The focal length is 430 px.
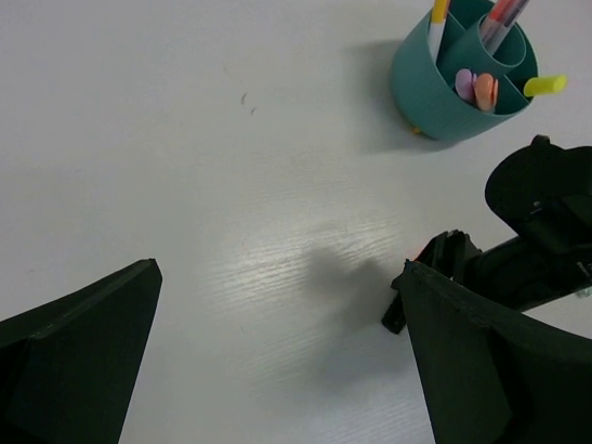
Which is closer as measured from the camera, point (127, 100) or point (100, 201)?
point (100, 201)

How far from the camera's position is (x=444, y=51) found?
1.542 feet

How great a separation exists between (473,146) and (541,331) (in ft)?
1.658

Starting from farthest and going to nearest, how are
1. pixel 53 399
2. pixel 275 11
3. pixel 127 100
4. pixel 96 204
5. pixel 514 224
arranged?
pixel 275 11 > pixel 127 100 > pixel 96 204 > pixel 514 224 > pixel 53 399

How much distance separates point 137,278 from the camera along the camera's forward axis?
0.434 feet

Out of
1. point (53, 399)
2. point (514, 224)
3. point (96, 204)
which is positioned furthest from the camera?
point (96, 204)

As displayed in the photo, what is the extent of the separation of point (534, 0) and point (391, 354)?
0.593 meters

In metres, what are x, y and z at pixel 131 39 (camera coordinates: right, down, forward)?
(-0.166, -0.185, 0.424)

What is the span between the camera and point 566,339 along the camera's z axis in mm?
79

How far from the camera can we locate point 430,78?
43.7 cm

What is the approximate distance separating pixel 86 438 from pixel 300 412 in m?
0.327

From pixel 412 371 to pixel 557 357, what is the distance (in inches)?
16.22

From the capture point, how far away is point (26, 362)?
0.256 feet

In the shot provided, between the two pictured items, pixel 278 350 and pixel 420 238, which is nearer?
pixel 278 350

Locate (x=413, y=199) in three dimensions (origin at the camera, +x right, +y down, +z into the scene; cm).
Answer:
(13.7, -2.6, 49.3)

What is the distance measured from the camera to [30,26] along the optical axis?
394 mm

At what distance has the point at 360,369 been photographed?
1.398ft

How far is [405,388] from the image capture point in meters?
0.437

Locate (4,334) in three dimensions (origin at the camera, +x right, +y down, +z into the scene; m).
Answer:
(-0.058, 0.022, 0.084)

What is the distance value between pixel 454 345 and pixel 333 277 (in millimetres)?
338

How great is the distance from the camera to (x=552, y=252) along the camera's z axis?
11.46 inches

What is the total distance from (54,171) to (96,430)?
0.329 m

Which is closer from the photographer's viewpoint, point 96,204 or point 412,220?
point 96,204
